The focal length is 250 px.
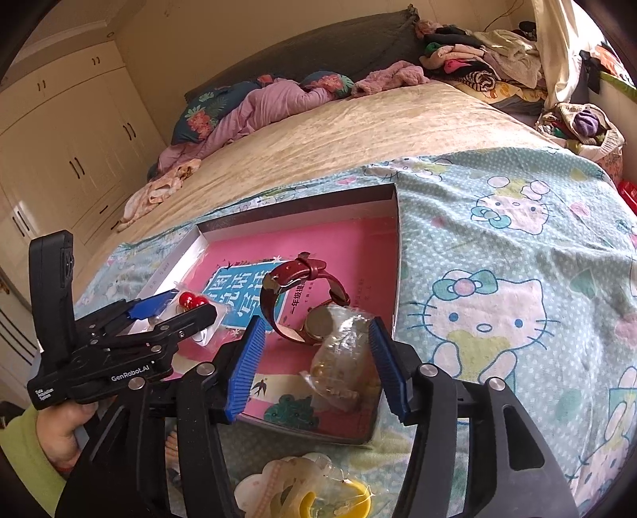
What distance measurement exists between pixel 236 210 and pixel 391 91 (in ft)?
3.381

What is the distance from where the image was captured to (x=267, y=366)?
0.551ft

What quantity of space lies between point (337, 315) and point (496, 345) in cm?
10.7

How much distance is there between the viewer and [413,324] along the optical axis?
0.153 m

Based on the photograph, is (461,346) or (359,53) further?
(359,53)

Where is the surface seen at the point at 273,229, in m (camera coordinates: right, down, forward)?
(-0.055, -0.041, 0.307)

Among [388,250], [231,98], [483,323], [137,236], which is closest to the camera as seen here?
[483,323]

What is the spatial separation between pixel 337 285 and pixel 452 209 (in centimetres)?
15.9

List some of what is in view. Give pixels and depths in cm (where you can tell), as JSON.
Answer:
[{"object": "bed", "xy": [498, 279], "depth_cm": 14.4}, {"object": "watch", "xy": [307, 303]}, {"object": "crinkled bag", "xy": [339, 359], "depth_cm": 13.1}]

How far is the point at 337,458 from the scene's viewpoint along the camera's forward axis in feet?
0.358

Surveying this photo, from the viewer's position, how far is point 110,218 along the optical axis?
5.573 feet

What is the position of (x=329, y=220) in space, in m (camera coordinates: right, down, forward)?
(0.015, -0.047, 0.277)

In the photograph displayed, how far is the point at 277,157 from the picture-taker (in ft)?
1.923

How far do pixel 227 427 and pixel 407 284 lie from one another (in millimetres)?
177

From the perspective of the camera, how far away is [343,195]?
255mm

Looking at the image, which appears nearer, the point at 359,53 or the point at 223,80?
the point at 359,53

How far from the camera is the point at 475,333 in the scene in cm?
12.7

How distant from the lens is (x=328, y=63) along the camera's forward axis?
1.354m
